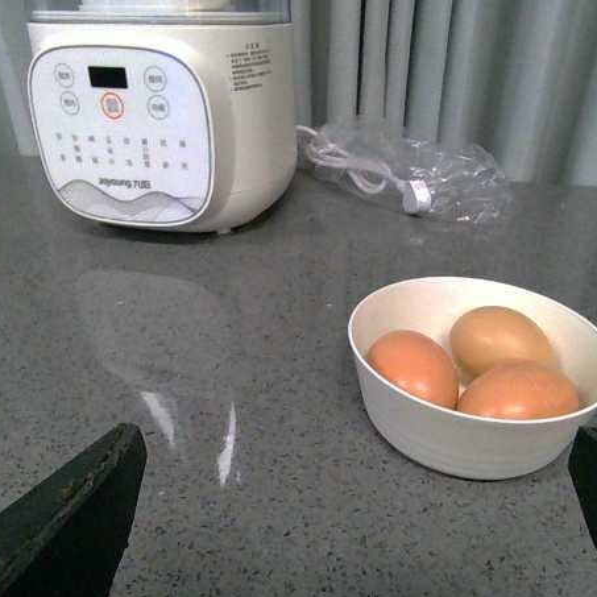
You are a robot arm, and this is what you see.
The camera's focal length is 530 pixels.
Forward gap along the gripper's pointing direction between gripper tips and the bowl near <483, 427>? 74 mm or so.
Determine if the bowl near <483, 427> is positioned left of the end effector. no
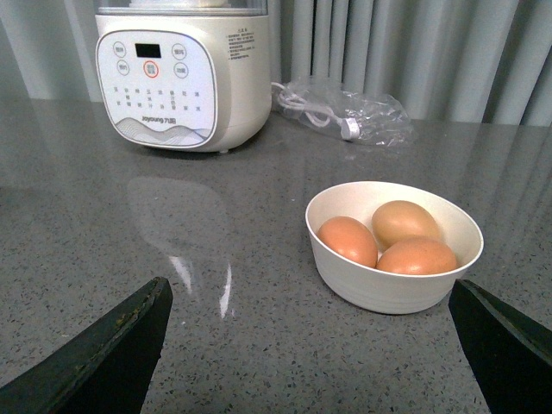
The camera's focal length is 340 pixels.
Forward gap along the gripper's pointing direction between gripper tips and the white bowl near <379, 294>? 80 mm or so.
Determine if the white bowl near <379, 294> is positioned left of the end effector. no
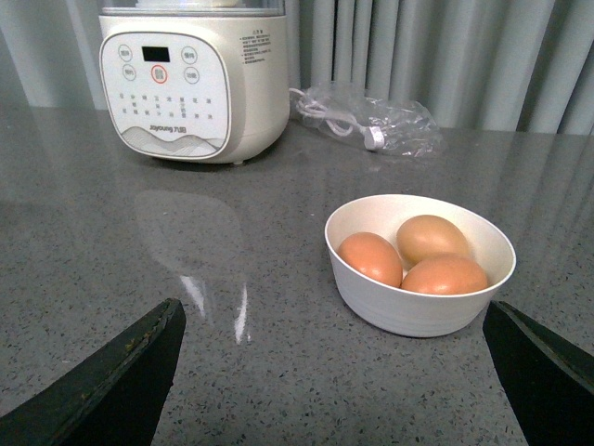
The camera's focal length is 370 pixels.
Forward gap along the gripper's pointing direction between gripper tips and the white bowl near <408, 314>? 80 mm or so.
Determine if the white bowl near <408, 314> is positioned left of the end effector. no
